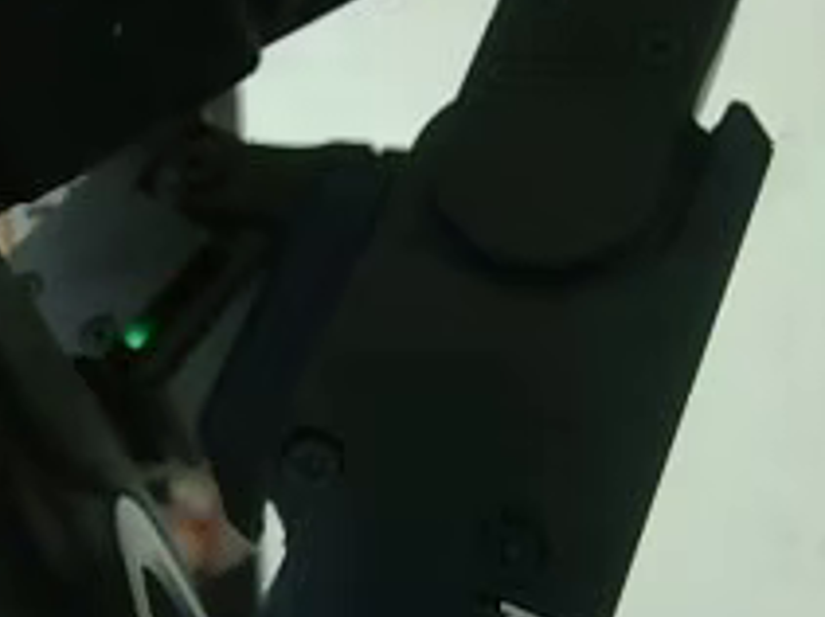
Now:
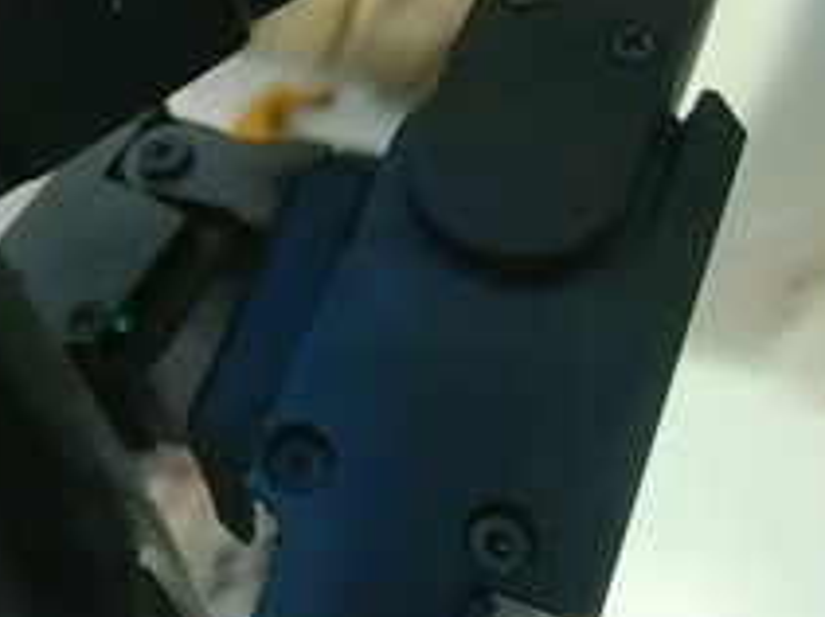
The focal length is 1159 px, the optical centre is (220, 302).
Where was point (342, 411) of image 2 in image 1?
moved
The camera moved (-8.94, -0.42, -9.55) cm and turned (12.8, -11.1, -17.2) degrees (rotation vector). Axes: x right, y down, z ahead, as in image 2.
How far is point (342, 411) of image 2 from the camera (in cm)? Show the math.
Same point in image 1: it moved, so can't triangulate
Estimated depth ≈ 8.0 cm
